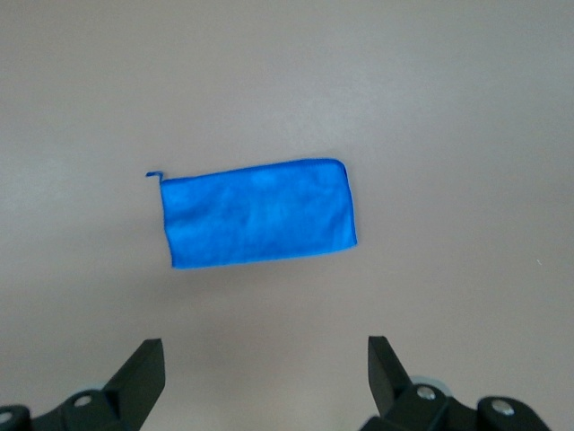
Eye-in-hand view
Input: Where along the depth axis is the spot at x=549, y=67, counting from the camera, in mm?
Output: That's 509 mm.
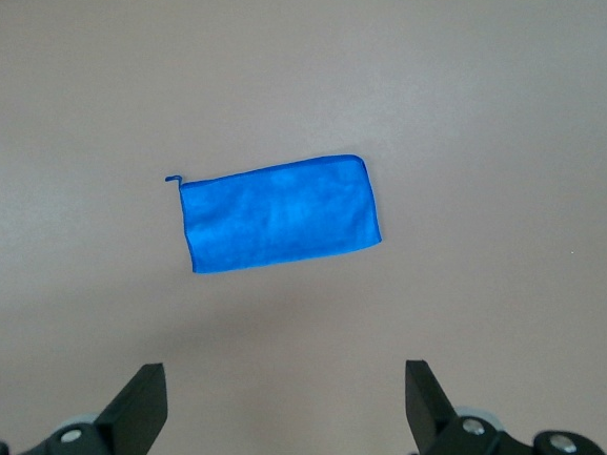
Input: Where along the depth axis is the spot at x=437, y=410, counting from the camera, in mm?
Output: That's 116 mm.
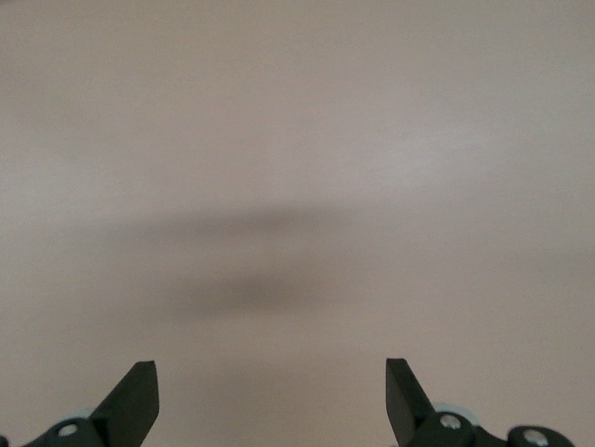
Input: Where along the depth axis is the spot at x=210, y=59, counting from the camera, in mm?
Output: That's 454 mm.
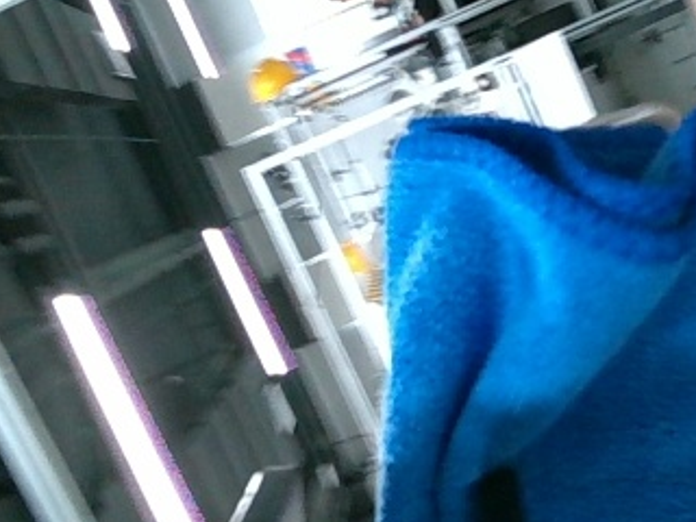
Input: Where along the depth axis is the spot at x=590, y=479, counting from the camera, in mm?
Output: That's 146 mm.
